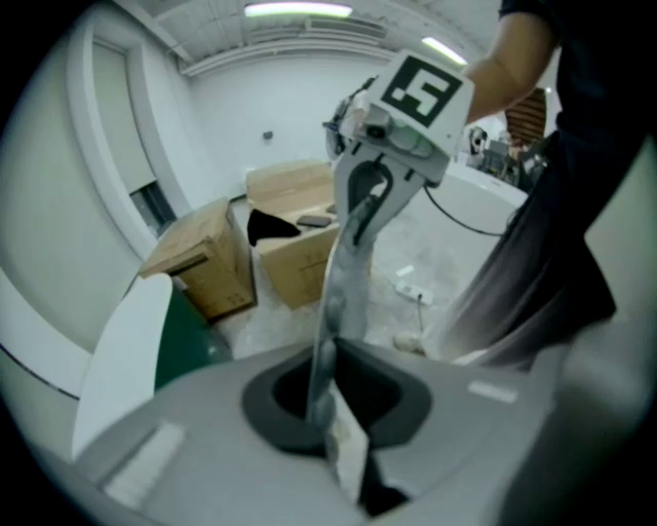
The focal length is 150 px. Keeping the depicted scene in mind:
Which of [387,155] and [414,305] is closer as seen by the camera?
[387,155]

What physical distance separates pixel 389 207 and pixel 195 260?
30.31 inches

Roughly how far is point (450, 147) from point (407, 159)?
0.05 meters

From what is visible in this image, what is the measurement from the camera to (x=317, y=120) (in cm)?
224.6

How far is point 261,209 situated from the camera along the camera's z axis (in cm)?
77.2

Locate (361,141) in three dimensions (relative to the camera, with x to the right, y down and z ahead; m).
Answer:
(0.034, -0.131, 0.140)

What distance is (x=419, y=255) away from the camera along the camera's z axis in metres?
1.11

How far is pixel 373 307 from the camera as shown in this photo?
846 mm

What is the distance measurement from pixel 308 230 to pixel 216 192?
2399mm

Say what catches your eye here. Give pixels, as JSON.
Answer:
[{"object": "mat", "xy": [344, 288]}]

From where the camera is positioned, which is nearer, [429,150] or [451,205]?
[429,150]

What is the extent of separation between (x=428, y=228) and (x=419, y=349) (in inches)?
46.36

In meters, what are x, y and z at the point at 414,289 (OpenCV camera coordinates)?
(0.501, 0.158, 0.856)

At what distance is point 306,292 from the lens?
82.1 centimetres

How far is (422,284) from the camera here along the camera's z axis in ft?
3.02

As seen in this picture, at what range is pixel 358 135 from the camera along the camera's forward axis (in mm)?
136

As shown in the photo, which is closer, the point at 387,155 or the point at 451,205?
the point at 387,155

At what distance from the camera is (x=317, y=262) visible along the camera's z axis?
2.337 ft
